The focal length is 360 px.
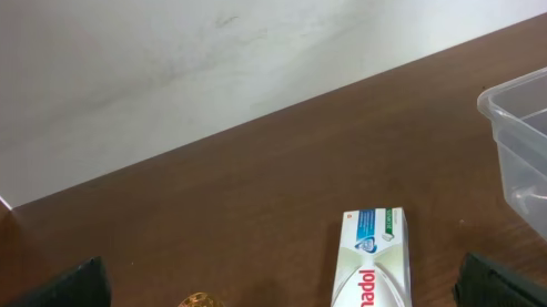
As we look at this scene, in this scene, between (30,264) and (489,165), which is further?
(30,264)

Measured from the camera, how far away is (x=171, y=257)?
39.9 cm

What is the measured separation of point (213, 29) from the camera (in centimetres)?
56.3

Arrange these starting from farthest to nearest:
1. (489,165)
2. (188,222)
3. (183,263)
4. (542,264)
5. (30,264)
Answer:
(30,264), (188,222), (183,263), (489,165), (542,264)

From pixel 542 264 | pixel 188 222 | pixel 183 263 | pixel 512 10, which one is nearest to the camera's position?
pixel 542 264

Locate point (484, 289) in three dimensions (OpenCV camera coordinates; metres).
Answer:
(0.048, 0.031, 0.081)

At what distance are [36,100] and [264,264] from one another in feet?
1.643

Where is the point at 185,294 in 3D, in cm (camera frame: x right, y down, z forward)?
(-8.3, 13.3, 34.5)

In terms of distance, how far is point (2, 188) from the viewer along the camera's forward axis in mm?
674

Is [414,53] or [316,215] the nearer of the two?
[316,215]

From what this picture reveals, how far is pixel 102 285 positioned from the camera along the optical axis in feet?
0.310

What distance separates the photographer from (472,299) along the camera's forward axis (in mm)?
87

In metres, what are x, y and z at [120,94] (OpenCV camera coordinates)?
(-0.254, -0.098, 0.603)

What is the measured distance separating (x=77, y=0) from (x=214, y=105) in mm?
255

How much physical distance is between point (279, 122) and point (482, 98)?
35.8 centimetres

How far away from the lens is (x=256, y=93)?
2.019ft

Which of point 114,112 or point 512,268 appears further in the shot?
point 114,112

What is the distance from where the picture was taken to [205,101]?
617 millimetres

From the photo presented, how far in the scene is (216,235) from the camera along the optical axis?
1.320 feet

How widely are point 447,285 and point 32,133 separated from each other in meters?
0.666

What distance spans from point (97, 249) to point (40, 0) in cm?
37.5

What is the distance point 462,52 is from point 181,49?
45.0 centimetres

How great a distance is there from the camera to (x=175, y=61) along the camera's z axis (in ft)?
1.913
